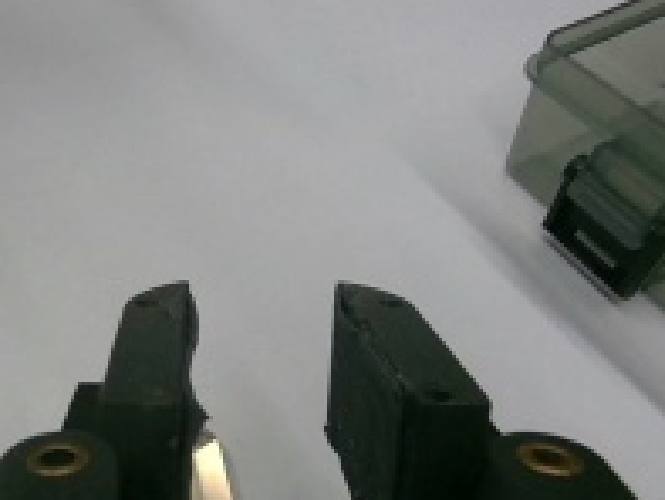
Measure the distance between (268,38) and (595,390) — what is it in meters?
0.149

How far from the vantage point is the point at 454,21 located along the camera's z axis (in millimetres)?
262

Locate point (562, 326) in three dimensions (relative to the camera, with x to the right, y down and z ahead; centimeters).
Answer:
(5.3, 1.8, 18.3)

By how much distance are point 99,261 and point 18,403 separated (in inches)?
1.71

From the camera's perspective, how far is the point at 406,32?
10.09 inches

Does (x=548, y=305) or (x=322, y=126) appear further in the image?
(x=322, y=126)

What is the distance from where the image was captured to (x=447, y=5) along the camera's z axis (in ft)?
0.878

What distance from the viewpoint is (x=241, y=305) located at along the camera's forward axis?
0.177m

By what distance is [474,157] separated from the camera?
0.717 feet

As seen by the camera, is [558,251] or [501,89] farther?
[501,89]

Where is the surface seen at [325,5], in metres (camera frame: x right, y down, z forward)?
(-0.004, -0.084, 0.263)

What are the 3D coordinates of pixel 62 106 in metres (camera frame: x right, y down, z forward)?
(-0.083, -0.045, 0.218)

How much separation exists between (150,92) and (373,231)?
8.5cm

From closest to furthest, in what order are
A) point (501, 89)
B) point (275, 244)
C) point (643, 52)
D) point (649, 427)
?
point (649, 427) < point (275, 244) < point (643, 52) < point (501, 89)

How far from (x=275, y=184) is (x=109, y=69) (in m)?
0.074

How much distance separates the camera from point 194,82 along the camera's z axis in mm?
231

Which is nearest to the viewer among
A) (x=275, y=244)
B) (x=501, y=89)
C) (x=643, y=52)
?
(x=275, y=244)

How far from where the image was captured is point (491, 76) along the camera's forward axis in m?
0.244

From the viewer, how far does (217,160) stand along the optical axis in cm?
20.9

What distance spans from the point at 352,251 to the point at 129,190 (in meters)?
0.063

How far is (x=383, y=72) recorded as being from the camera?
241 mm

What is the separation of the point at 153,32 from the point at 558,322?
6.22 inches
